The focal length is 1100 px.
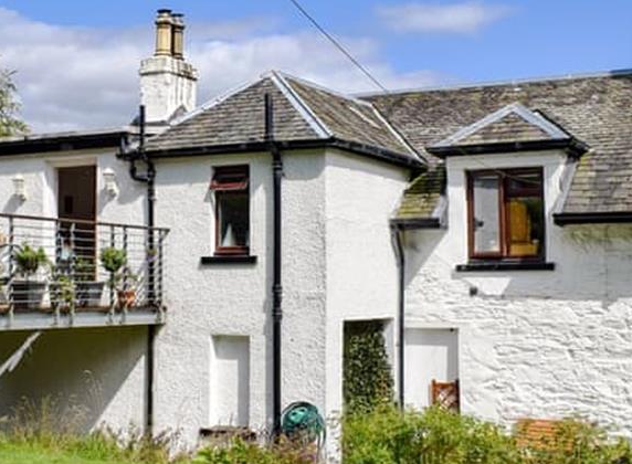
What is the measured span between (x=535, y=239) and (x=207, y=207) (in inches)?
206

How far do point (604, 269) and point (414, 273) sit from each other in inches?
121

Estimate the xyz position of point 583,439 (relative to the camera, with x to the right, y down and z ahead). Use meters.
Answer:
(3.43, 2.66, 14.46)

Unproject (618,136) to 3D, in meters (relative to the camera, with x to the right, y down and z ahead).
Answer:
(4.92, -1.56, 18.44)

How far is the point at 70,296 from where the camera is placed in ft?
53.1

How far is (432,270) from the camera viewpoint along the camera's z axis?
18342 mm

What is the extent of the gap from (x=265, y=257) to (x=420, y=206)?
2.99m

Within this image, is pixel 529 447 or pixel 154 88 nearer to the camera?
pixel 529 447

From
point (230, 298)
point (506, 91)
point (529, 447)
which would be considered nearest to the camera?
point (529, 447)

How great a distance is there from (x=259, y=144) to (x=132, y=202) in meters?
2.75

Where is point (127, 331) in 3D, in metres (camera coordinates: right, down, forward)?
(-3.12, 1.66, 18.10)

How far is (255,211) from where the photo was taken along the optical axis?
17.3 meters

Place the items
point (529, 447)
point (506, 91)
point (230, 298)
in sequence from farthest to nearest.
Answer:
1. point (506, 91)
2. point (230, 298)
3. point (529, 447)

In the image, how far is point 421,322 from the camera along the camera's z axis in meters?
18.4

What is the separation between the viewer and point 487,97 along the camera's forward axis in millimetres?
20936

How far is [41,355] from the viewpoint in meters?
18.8

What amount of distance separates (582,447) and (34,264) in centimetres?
794

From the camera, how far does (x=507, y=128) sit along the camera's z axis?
1782cm

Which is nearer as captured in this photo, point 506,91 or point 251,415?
point 251,415

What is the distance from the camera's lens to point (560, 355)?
56.8 ft

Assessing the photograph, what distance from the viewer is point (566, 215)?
55.6 feet

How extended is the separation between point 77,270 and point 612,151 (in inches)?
347
